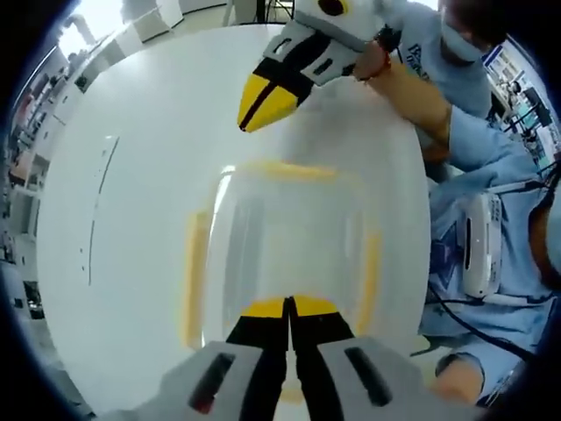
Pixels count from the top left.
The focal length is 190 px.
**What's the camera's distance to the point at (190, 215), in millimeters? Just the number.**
209

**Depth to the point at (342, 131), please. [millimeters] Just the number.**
242

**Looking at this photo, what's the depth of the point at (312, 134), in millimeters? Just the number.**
239

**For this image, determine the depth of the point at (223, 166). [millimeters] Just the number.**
224

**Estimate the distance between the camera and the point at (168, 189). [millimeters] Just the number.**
215

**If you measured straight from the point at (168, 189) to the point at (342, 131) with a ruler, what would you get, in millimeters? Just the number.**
257

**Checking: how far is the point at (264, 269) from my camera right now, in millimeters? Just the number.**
199

